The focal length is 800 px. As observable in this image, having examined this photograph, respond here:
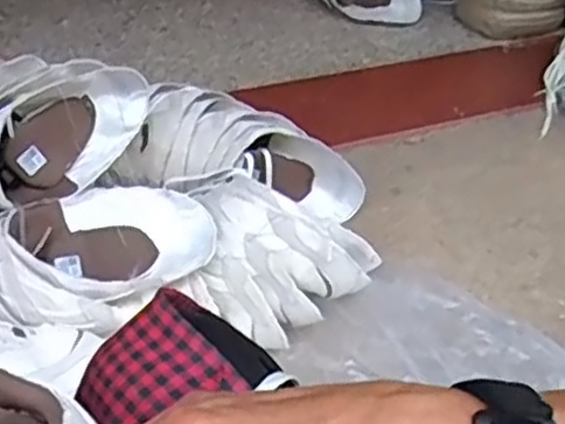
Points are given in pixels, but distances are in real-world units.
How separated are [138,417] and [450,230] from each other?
2.672 feet

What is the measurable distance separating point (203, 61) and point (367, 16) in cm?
36.2

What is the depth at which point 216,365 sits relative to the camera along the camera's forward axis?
1.351 feet

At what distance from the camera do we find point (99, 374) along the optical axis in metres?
0.426

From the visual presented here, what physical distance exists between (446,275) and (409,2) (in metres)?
0.704

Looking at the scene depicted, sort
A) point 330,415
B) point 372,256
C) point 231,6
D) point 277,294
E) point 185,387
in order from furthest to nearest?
1. point 231,6
2. point 372,256
3. point 277,294
4. point 185,387
5. point 330,415

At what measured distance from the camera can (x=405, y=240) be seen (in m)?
1.118

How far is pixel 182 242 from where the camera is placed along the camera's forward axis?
88.9 cm

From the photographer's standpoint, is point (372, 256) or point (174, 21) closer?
point (372, 256)

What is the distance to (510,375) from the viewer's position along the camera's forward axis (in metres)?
0.942

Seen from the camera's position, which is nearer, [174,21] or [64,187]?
[64,187]

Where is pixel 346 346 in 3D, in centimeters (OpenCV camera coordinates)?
(7.5, 15.9, 95.9)

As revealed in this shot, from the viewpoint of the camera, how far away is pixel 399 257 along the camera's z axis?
1088 millimetres

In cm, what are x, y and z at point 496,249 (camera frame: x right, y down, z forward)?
(30.1, 5.2, 113.9)

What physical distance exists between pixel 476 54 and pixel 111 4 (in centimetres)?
70.9

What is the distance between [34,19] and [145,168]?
623 mm

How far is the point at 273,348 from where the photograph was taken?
0.931m

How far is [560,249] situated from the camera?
3.769ft

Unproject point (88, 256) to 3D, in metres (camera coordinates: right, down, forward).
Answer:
(-0.210, 0.048, 0.864)

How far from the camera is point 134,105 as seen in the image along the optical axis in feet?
3.114

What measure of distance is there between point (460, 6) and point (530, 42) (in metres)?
0.154

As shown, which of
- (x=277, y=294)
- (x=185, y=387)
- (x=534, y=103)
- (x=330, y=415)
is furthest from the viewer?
(x=534, y=103)

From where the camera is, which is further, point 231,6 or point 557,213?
point 231,6
